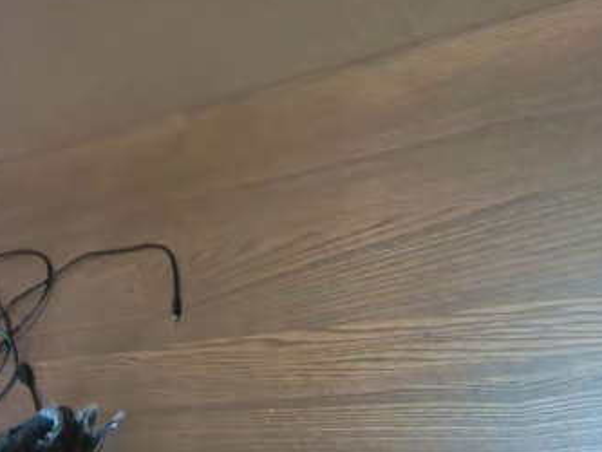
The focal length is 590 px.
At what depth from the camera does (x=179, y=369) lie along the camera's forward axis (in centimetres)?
70.7

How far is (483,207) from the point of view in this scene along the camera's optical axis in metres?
0.601

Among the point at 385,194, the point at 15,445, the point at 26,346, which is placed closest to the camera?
the point at 15,445

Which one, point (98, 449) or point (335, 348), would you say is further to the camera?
point (98, 449)

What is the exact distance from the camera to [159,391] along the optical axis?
2.323 ft

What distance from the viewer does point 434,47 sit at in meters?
0.740

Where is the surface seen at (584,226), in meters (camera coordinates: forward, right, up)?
(0.536, 0.276, -0.001)

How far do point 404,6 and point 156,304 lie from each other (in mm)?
486

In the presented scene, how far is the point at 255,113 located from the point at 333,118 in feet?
0.441

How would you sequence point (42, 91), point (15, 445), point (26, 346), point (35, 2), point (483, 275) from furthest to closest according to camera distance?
1. point (42, 91)
2. point (26, 346)
3. point (35, 2)
4. point (483, 275)
5. point (15, 445)

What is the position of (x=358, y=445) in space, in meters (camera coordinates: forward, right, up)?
(0.556, 0.057, -0.209)

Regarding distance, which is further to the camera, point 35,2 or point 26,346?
point 26,346

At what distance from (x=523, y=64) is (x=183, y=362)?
530 millimetres

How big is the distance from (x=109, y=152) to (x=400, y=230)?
54.3 cm

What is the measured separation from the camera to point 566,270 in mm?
527

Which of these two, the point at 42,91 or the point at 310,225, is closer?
the point at 310,225

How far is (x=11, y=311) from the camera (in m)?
0.913

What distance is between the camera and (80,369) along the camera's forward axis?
2.584 ft

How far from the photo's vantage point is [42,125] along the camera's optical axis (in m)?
1.023

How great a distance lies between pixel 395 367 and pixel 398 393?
0.026 metres

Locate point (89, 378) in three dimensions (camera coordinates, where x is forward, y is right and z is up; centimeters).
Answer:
(77.3, -25.8, -19.0)

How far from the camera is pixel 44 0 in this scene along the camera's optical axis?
31.01 inches

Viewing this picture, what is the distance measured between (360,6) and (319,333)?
40.2 cm
